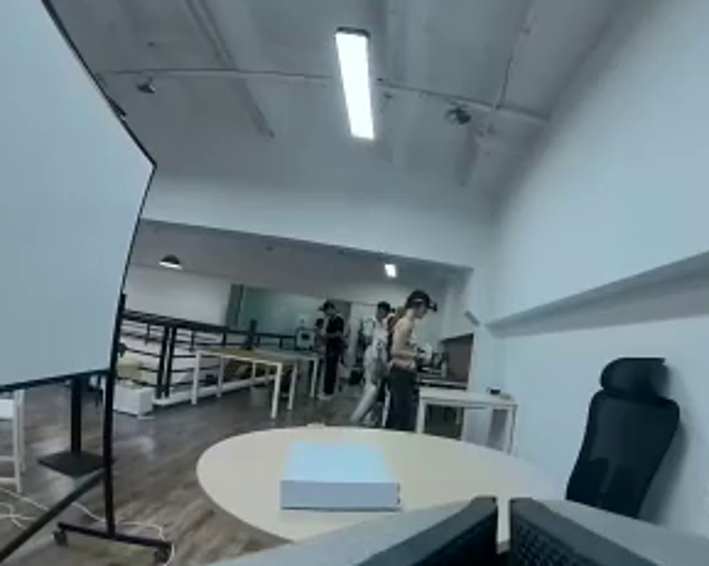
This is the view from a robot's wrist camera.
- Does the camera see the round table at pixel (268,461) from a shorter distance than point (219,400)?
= Yes
